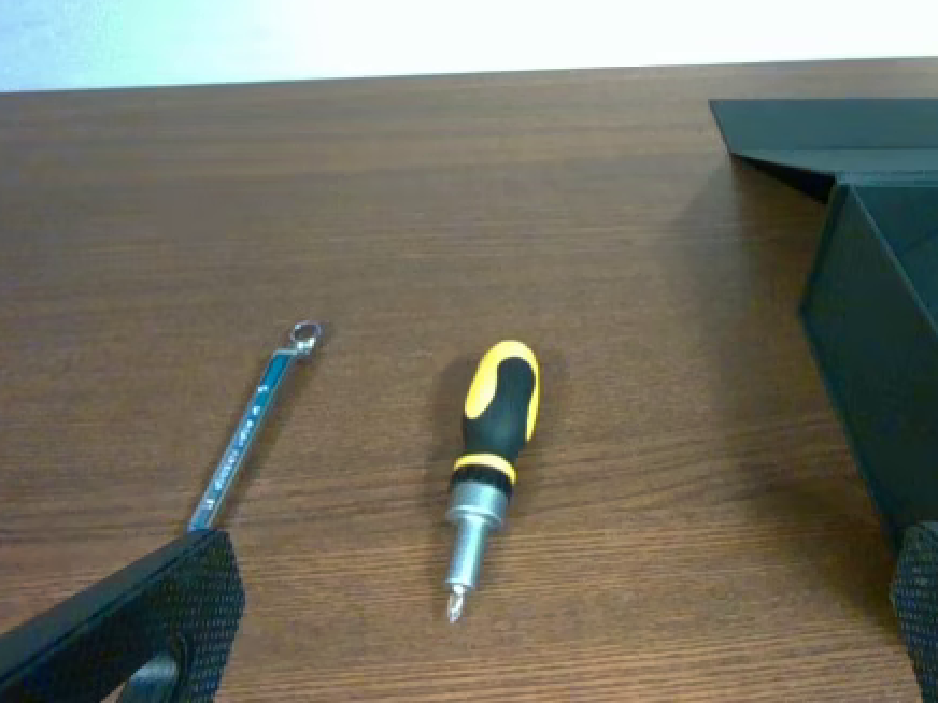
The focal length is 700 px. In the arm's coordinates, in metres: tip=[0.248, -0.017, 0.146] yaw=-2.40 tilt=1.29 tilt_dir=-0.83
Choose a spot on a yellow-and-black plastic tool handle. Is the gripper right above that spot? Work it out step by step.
Yellow-and-black plastic tool handle: at (500, 400)
Going straight down, the gripper lands: below the picture
Error right in the picture ~ -0.027 m
Error up in the picture ~ 0.138 m
Picture right, in the arm's axes = (cos(yaw), sin(yaw)) = (cos(-2.40), sin(-2.40)) = (-0.737, -0.675)
Picture up, in the arm's axes = (-sin(yaw), cos(yaw)) = (0.675, -0.737)
Move = error right * picture right + error up * picture up = -0.027 * (-0.737, -0.675) + 0.138 * (0.675, -0.737) = (0.113, -0.083) m
New position = tip + move = (0.248, -0.017) + (0.113, -0.083) = (0.361, -0.100) m
Length of the move = sqrt(0.113**2 + (-0.083)**2) = 0.140 m
Lined up (within 0.02 m)? 0.140 >= 0.02, so no
